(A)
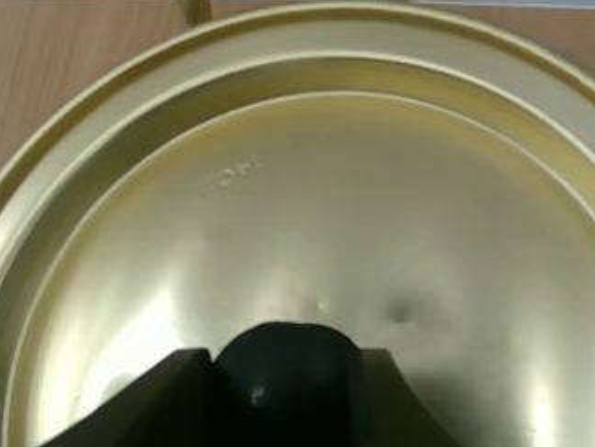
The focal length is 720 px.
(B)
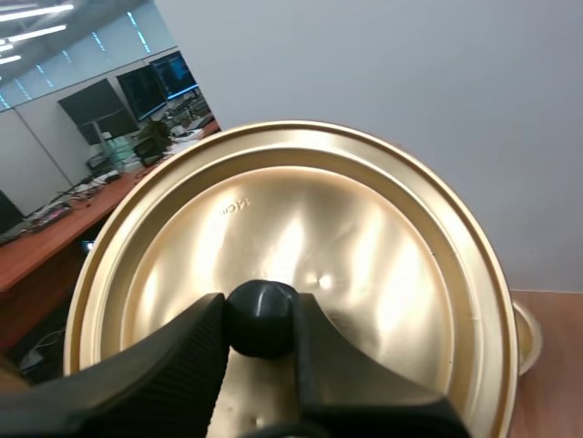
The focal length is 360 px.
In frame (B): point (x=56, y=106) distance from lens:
98in.
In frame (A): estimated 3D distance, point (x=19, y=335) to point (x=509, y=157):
4in.
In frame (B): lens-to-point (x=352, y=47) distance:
18in.
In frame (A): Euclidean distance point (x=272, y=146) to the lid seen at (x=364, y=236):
1in.
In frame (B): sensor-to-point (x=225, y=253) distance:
6in.
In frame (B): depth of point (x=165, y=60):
134in.
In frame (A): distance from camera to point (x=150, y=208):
6in.
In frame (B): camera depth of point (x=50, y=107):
97in.
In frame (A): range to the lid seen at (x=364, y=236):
6in.
